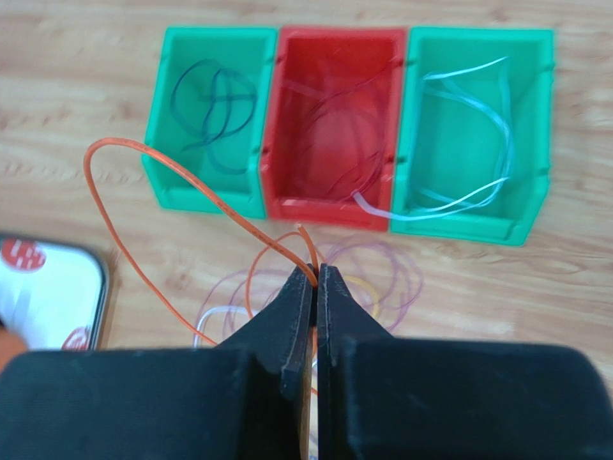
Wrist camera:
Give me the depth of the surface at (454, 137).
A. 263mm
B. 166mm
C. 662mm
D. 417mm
D
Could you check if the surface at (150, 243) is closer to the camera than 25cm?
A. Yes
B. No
B
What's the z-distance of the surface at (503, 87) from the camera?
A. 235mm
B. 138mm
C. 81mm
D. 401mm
D
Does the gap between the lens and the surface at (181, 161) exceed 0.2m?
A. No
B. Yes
B
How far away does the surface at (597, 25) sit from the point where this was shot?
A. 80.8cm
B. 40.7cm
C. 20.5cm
B
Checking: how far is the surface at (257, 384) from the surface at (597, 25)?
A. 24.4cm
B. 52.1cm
B
